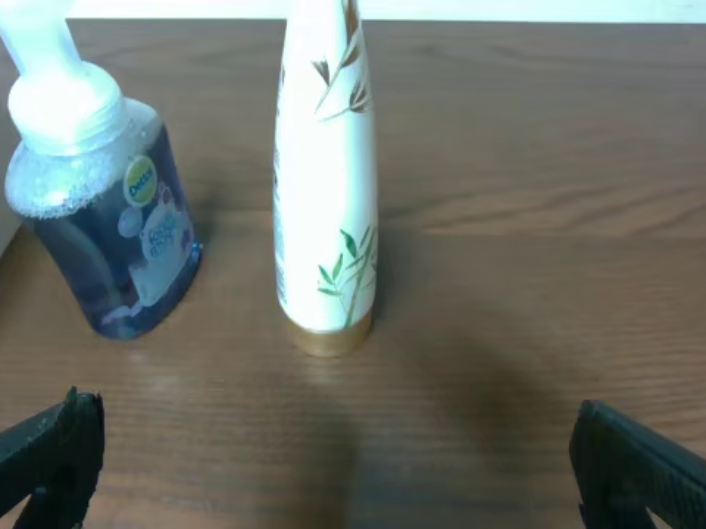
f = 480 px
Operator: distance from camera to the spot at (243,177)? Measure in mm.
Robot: The depth is 346 mm.
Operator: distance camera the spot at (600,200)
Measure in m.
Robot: About 0.337 m from the camera.
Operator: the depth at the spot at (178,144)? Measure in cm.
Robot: Approximately 37.1 cm.
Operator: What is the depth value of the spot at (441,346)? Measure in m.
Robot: I'd estimate 0.254 m.
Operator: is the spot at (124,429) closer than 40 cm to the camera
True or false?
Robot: True.
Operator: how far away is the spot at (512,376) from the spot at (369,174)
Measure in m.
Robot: They're about 0.132 m apart.
